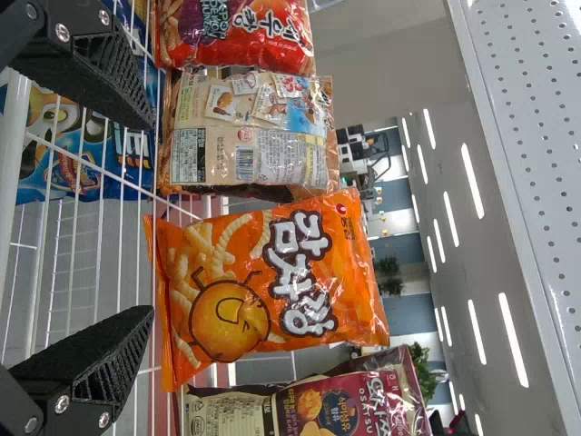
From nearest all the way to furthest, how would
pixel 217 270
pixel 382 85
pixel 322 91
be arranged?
pixel 217 270
pixel 322 91
pixel 382 85

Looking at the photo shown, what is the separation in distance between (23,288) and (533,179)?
64.5cm

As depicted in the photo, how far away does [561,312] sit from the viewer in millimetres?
317

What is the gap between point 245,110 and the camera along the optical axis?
384 millimetres

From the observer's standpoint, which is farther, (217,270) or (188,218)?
(188,218)

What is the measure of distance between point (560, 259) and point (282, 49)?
14.72 inches

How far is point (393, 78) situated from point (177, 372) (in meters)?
2.083

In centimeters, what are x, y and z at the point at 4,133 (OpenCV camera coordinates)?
(-17.9, -5.1, 21.9)

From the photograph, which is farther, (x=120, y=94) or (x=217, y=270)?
(x=217, y=270)

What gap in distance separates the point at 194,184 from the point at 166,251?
7.3 centimetres

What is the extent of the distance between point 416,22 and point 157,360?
1.876 m

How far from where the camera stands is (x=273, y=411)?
32.1 cm

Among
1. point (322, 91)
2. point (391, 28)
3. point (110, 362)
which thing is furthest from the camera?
point (391, 28)

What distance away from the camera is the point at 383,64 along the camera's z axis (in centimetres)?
193.3

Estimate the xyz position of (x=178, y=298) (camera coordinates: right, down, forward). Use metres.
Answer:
(-0.106, 0.075, 0.325)

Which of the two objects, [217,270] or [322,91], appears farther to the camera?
[322,91]

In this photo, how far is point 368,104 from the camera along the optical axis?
226.3 centimetres

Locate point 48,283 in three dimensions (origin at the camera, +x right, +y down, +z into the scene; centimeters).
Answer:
(-35.5, 9.8, 51.1)

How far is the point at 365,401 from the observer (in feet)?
1.070

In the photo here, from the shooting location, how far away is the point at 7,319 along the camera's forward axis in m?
0.482

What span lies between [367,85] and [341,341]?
1993mm

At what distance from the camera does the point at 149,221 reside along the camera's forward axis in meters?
0.356

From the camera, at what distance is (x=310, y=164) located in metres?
0.399
